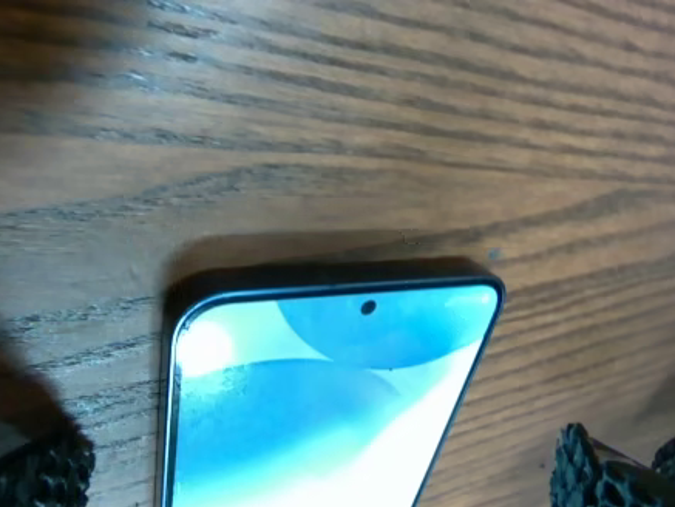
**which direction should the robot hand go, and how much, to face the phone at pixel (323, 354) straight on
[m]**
0.001 metres right, 0.014 metres up

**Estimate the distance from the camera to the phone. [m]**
0.101 metres

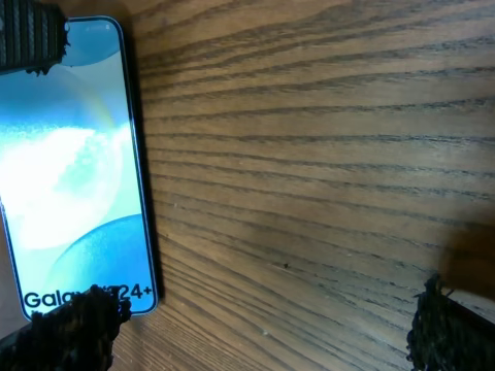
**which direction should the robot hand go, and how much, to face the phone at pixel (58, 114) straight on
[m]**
0.107 metres left, 0.033 metres up

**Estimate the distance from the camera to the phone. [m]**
0.168 metres

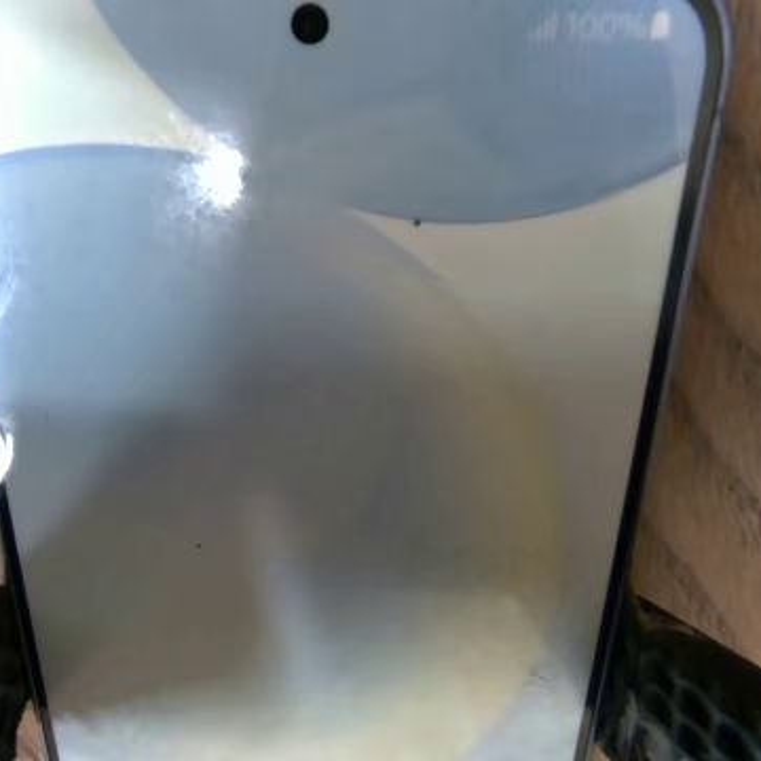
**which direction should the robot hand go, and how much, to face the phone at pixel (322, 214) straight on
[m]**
0.001 metres right, 0.057 metres up

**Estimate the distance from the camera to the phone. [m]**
0.067 metres

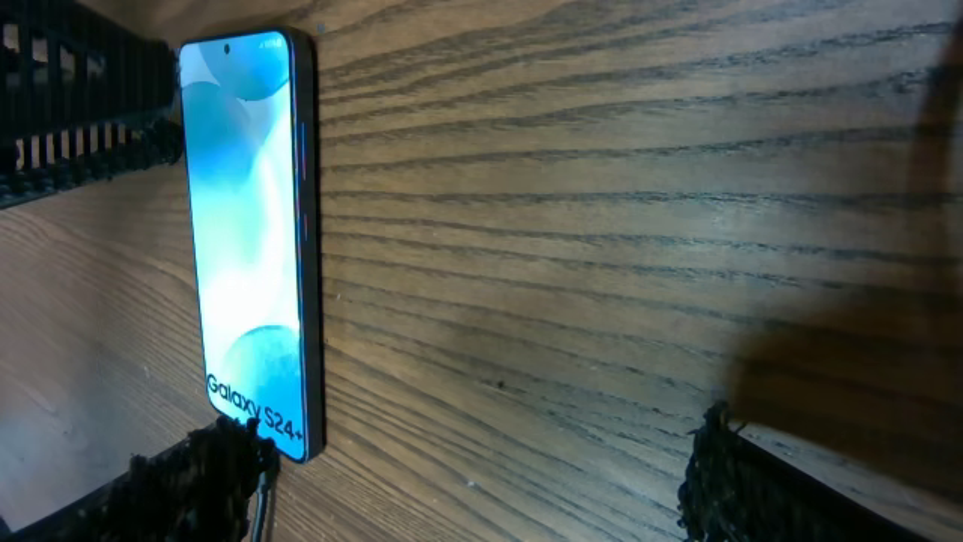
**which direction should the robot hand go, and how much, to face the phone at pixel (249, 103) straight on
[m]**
0.079 metres left, 0.054 metres up

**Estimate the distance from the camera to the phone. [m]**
0.167 metres

